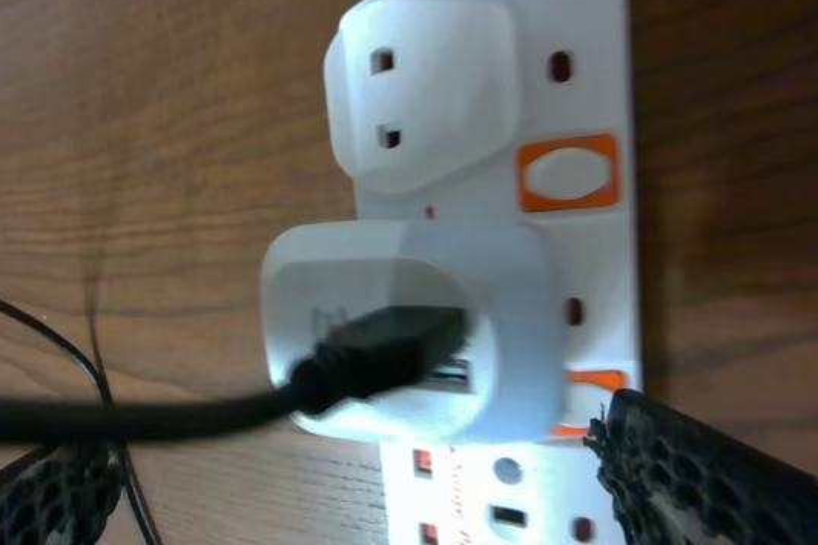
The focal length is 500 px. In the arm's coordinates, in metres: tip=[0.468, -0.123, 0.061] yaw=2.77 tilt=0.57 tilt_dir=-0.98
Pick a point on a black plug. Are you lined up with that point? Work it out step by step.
Black plug: pixel (376, 355)
Going straight down, the gripper lands at: (365, 422)
Error right in the image ≈ 0.016 m
Error up in the image ≈ 0.025 m
Image right, in the arm's axes = (cos(yaw), sin(yaw)) = (cos(2.77), sin(2.77)) = (-0.932, 0.363)
Image up, in the arm's axes = (-sin(yaw), cos(yaw)) = (-0.363, -0.932)
Move = error right × image right + error up × image up = 0.016 × (-0.932, 0.363) + 0.025 × (-0.363, -0.932) = (-0.024, -0.017) m
Target = tip + move = (0.468, -0.123) + (-0.024, -0.017) = (0.444, -0.140) m
Distance to move = √((-0.024)² + (-0.017)²) = 0.029 m
Lined up (within 0.02 m)? 0.029 ≥ 0.02, so no
